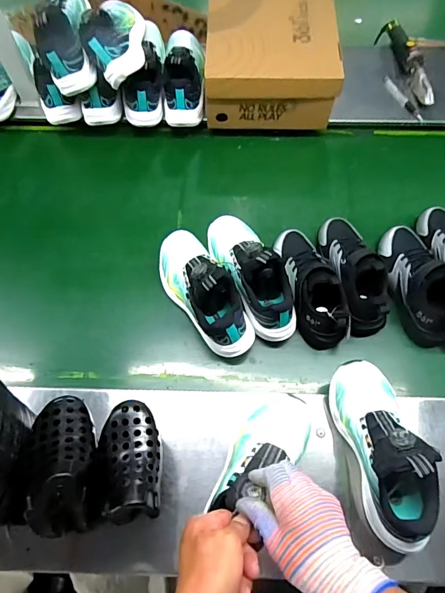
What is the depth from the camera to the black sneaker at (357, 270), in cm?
66.4
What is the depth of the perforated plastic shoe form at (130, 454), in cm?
45.1
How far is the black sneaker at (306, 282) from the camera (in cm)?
65.6
